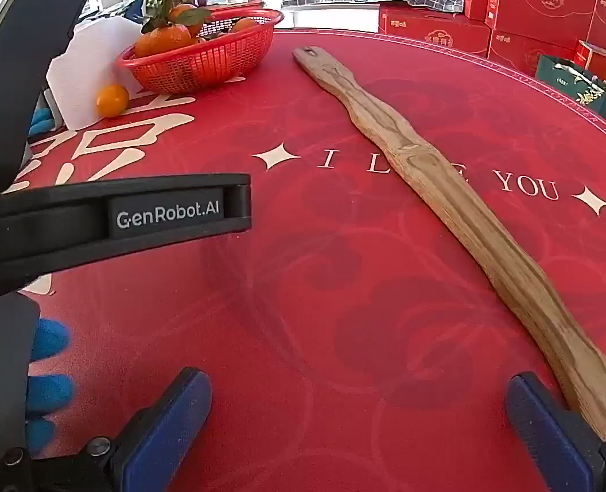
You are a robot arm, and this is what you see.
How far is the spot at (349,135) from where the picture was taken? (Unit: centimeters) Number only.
21.4
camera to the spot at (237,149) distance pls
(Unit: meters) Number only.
0.216
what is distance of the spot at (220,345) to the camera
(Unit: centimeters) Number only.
12.7
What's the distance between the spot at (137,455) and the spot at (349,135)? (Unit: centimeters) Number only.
20.0
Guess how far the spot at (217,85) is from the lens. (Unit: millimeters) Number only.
302
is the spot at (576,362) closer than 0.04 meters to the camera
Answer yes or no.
no
